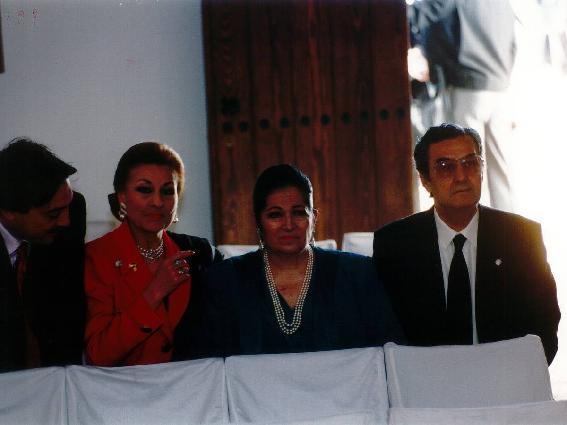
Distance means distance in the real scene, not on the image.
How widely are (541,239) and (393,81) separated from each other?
168 cm

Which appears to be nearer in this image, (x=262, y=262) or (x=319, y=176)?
(x=262, y=262)

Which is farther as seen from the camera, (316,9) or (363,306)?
(316,9)

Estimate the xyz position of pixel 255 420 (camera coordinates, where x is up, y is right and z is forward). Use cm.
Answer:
(-53, -7, 154)

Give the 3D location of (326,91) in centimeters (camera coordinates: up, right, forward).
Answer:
(73, 26, 359)

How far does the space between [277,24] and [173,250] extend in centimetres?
195

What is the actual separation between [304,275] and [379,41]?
202cm

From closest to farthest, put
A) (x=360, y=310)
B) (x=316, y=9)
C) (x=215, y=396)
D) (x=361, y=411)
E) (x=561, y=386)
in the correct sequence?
(x=361, y=411) → (x=215, y=396) → (x=360, y=310) → (x=561, y=386) → (x=316, y=9)

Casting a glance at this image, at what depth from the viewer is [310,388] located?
5.03 feet

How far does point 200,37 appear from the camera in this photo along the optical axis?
12.3 feet

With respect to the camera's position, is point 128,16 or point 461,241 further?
point 128,16

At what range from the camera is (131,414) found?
1503 millimetres

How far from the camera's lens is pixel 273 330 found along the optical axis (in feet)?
6.28

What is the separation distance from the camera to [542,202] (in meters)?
3.69

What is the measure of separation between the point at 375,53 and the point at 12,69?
199 centimetres

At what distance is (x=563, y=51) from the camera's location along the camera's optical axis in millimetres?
3698

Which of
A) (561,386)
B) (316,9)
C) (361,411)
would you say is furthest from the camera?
(316,9)

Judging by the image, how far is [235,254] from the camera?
2611 mm

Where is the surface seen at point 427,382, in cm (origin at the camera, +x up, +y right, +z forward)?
(-44, 37, 154)

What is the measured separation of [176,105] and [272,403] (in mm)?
2486

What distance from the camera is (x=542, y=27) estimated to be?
3697 millimetres

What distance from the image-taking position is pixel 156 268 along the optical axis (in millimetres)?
2045

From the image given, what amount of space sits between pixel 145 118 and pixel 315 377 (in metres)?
2.42
